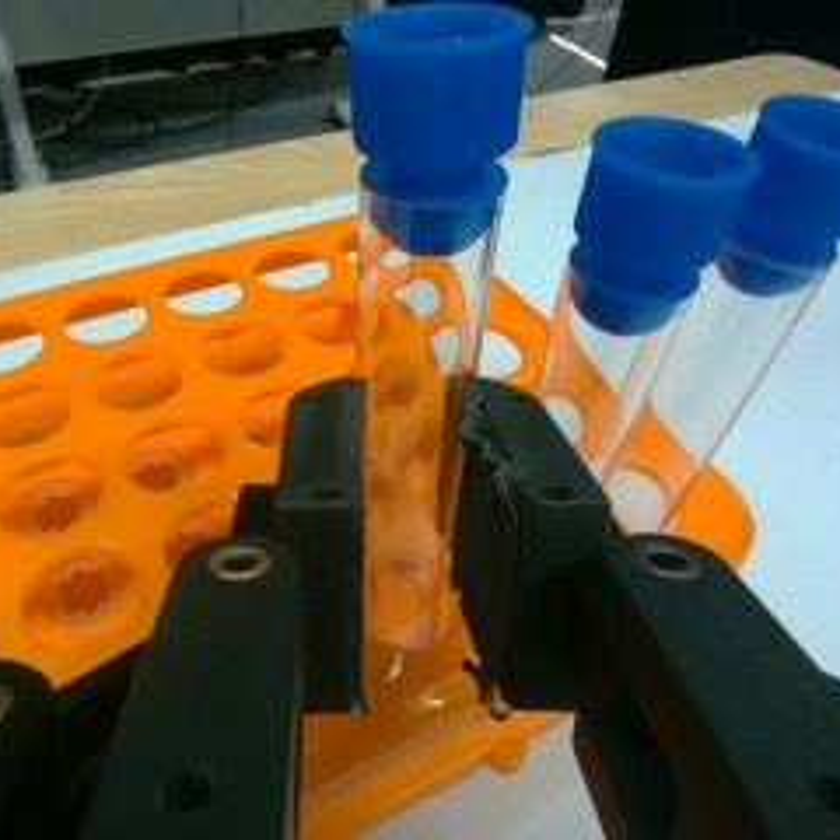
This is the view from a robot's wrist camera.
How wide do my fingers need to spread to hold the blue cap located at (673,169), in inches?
0.6 inches

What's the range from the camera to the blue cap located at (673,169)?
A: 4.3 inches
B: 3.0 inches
B

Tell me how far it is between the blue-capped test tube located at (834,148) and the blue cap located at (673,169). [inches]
0.9 inches

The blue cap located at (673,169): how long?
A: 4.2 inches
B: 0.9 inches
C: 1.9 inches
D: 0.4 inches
B

